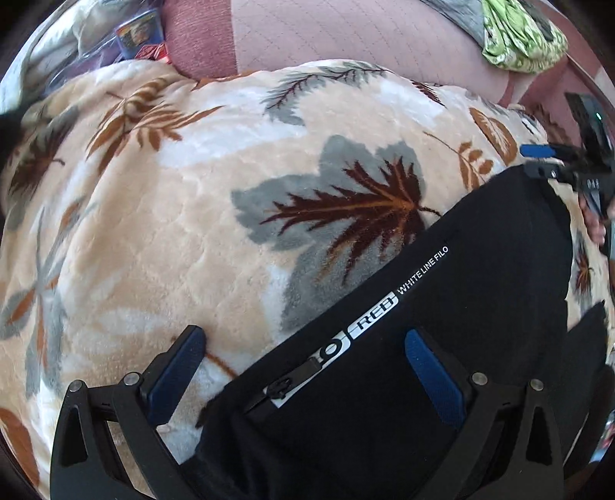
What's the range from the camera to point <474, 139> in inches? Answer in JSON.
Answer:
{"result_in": 8.2}
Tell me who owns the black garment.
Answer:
Can't tell from the photo.
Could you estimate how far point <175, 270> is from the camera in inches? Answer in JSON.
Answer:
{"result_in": 4.4}
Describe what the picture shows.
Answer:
A black garment with a white printed strip lies on a cream blanket patterned with brown and grey leaves, with gripper fingers in the foreground and another gripper at the right edge.
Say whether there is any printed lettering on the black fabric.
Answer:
Yes, there is white lettering printed on the black fabric.
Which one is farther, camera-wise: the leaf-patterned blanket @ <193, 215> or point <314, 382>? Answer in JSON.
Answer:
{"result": "leaf-patterned blanket @ <193, 215>"}
